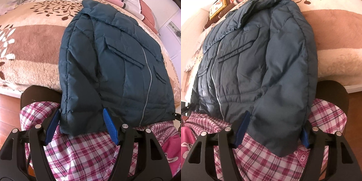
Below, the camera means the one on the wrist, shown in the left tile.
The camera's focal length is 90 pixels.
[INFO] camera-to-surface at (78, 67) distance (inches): 5
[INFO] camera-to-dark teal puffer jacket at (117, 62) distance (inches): 7
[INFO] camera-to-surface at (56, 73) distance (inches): 6
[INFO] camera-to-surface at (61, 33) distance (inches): 7
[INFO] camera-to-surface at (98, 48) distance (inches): 7
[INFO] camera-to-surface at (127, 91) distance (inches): 7
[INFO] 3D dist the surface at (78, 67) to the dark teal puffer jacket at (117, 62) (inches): 4
